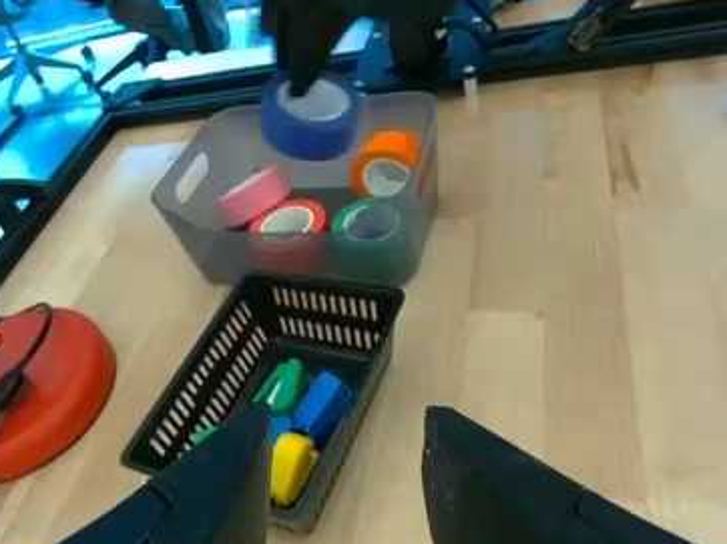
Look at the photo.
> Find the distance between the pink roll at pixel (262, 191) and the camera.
51.8 centimetres
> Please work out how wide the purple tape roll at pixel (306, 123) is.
5.9 centimetres
